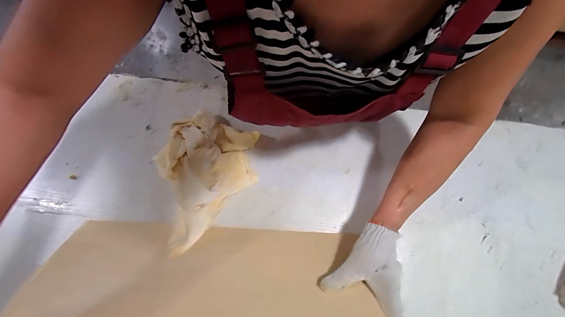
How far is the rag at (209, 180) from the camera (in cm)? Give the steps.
Endpoints: (197, 112), (196, 241)
Actual size ≈ 22.6 cm
Size in the image = √((197 − 196)² + (241 − 112)²) = 129 px
Focal length ≈ 250 px
Distance = focal length × actual size / size in the image = 250 × 22.6 / 129 = 43.8 cm
